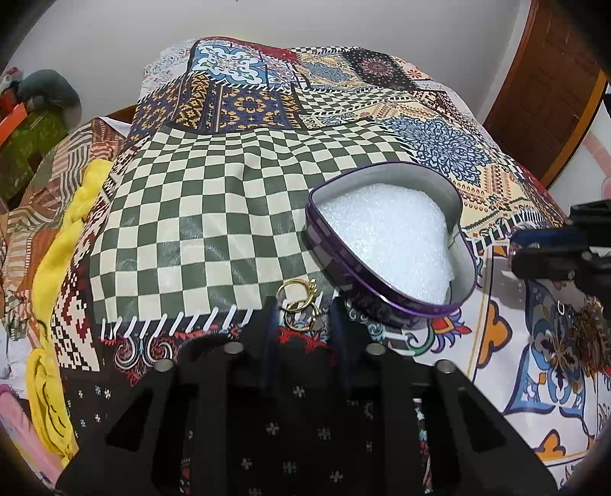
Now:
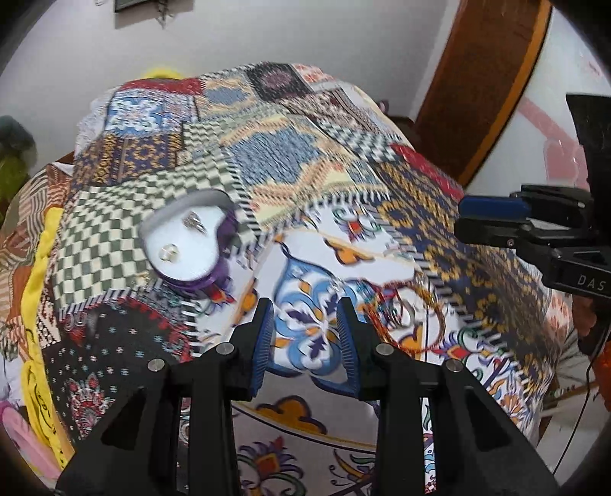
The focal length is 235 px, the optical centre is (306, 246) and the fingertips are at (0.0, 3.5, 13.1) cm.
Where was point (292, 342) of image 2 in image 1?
[548, 375]
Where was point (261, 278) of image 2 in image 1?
[498, 300]
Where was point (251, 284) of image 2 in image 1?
[486, 307]
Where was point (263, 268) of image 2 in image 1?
[494, 287]
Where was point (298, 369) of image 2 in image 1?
[554, 402]
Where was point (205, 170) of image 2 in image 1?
[366, 140]
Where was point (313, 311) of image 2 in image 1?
[553, 339]
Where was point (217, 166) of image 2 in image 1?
[384, 138]
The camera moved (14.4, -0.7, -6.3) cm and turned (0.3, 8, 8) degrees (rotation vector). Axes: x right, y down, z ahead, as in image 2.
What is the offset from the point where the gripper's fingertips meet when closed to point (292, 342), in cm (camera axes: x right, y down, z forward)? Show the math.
Same point in image 1: (548, 375)
Lens distortion: too large to triangulate
Depth by eye: about 14.1 cm
Right of the camera: about -0.9 cm
Down from the camera: about 6.2 cm
Offset = (right, down, depth) - fingertips = (-0.9, 6.2, 14.1) - (0.0, 3.5, 13.1) = (-0.9, 2.7, 1.0) cm
Between the fingers? no
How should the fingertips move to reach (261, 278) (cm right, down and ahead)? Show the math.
Same point in image 1: (498, 300)
Lens distortion: too large to triangulate
Depth by eye: about 18.2 cm
Right of the camera: about -3.6 cm
Down from the camera: about 2.6 cm
Offset = (right, down, depth) - fingertips = (-3.6, 2.6, 18.2) - (0.0, 3.5, 13.1) = (-3.6, -0.9, 5.1) cm
Between the fingers? no
